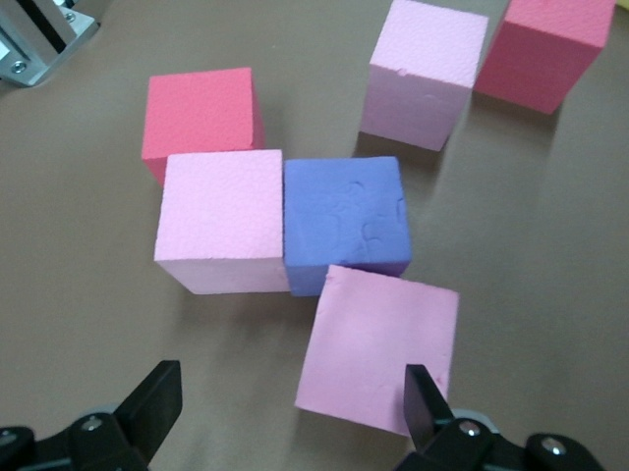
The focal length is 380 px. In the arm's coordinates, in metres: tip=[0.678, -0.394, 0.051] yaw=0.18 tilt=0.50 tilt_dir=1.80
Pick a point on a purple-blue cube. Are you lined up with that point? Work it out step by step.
Purple-blue cube: pixel (344, 203)
Where the gripper would land: (293, 383)
Offset right in the picture ≈ 0.026 m
Offset up in the picture ≈ 0.084 m
Picture right, in the arm's axes = (cos(yaw), sin(yaw)) = (cos(0.18), sin(0.18)) = (0.984, 0.179)
Picture up, in the arm's axes = (-sin(yaw), cos(yaw)) = (-0.179, 0.984)
Move = offset right × picture right + offset up × picture up = 0.026 × (0.984, 0.179) + 0.084 × (-0.179, 0.984) = (0.011, 0.087) m
Target = tip + move = (0.678, -0.394) + (0.011, 0.087) = (0.689, -0.307) m
Distance to move = √(0.011² + 0.087²) = 0.088 m
Lined up (within 0.02 m)? 0.088 ≥ 0.02, so no
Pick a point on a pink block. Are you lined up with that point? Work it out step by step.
Pink block: pixel (378, 323)
Where the gripper would land: (293, 383)
Offset right in the picture ≈ 0.038 m
Offset up in the picture ≈ 0.024 m
Picture right, in the arm's axes = (cos(yaw), sin(yaw)) = (cos(0.18), sin(0.18)) = (0.984, 0.179)
Picture up, in the arm's axes = (-sin(yaw), cos(yaw)) = (-0.179, 0.984)
Move = offset right × picture right + offset up × picture up = 0.038 × (0.984, 0.179) + 0.024 × (-0.179, 0.984) = (0.033, 0.030) m
Target = tip + move = (0.678, -0.394) + (0.033, 0.030) = (0.711, -0.364) m
Distance to move = √(0.033² + 0.030²) = 0.045 m
Lined up (within 0.02 m)? 0.045 ≥ 0.02, so no
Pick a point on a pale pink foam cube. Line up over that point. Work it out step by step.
Pale pink foam cube: pixel (427, 54)
Where the gripper would land: (293, 383)
Offset right in the picture ≈ 0.079 m
Offset up in the picture ≈ 0.177 m
Picture right, in the arm's axes = (cos(yaw), sin(yaw)) = (cos(0.18), sin(0.18)) = (0.984, 0.179)
Picture up, in the arm's axes = (-sin(yaw), cos(yaw)) = (-0.179, 0.984)
Move = offset right × picture right + offset up × picture up = 0.079 × (0.984, 0.179) + 0.177 × (-0.179, 0.984) = (0.046, 0.188) m
Target = tip + move = (0.678, -0.394) + (0.046, 0.188) = (0.724, -0.206) m
Distance to move = √(0.046² + 0.188²) = 0.194 m
Lined up before moving (within 0.02 m)? 0.194 ≥ 0.02, so no
